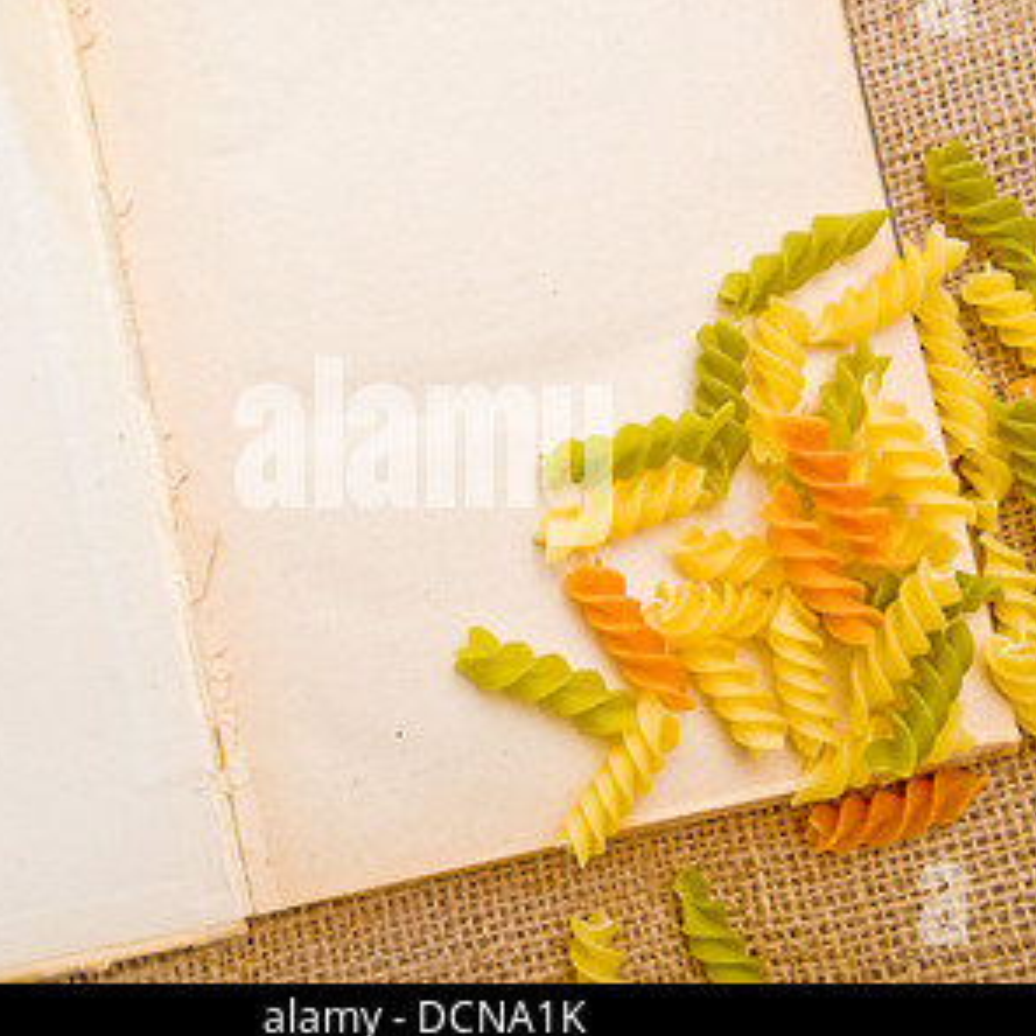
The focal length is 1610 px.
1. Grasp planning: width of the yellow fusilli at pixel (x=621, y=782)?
0.4 in
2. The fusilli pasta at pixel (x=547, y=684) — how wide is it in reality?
0.4 in
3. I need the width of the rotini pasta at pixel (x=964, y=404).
0.4 in
